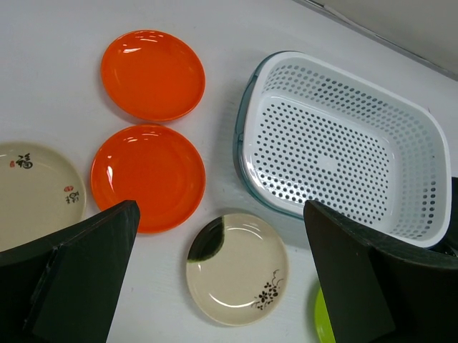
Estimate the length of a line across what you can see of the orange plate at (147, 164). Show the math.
Physical span ~ 15.2 cm
Opposite edges: (100, 148), (198, 205)
Apparent span = sqrt((198 - 100)**2 + (205 - 148)**2) = 113 px
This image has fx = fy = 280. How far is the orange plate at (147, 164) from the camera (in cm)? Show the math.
Depth = focal length * physical span / apparent span = 280 * 15.2 / 113 = 37.7 cm
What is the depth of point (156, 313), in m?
0.362
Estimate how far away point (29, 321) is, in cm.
7.2
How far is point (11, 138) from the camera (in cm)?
35.4
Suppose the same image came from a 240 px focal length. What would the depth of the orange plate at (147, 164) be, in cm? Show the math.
Depth = focal length * physical span / apparent span = 240 * 15.2 / 113 = 32.3 cm
